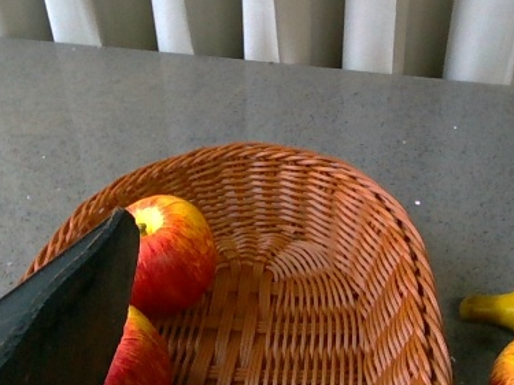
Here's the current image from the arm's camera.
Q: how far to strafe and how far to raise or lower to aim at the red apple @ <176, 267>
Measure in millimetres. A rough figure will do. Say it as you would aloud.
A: Eighty-three millimetres left, one hundred sixty-seven millimetres down.
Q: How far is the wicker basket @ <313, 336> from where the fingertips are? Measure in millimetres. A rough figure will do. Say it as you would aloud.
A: Two hundred sixty-three millimetres.
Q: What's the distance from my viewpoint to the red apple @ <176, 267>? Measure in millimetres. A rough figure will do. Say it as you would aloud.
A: Three hundred seventeen millimetres.
